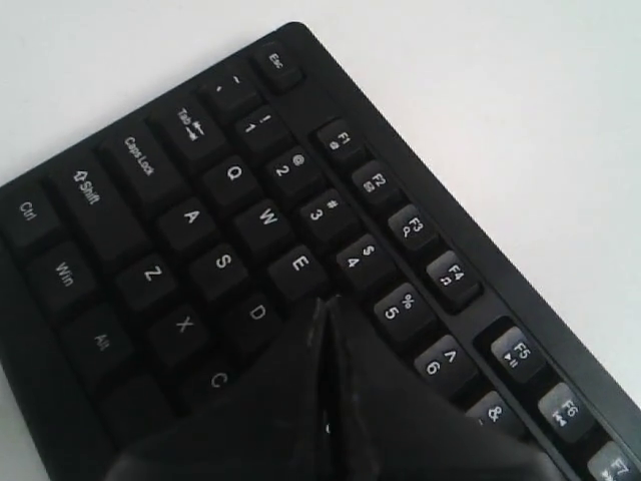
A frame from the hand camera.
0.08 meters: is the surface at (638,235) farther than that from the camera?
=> Yes
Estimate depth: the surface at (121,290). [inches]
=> Its depth is about 5.8 inches.
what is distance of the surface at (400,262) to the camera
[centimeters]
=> Maybe 15.4 centimeters.
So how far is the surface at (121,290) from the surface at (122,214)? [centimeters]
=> Estimated: 2.4 centimeters.
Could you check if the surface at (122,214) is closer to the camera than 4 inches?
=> No
